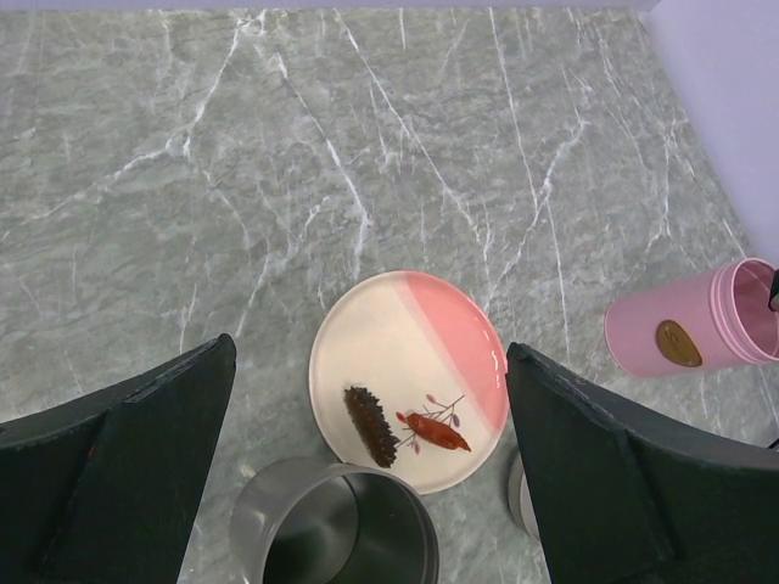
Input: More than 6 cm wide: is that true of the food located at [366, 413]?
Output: No.
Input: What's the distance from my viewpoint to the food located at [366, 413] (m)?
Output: 0.411 m.
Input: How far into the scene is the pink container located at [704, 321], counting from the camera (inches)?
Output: 18.4 in.
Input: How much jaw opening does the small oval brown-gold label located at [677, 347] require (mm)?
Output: 34 mm.
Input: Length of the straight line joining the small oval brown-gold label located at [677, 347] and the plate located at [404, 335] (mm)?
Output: 291 mm.
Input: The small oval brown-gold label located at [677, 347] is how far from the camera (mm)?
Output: 498 mm.
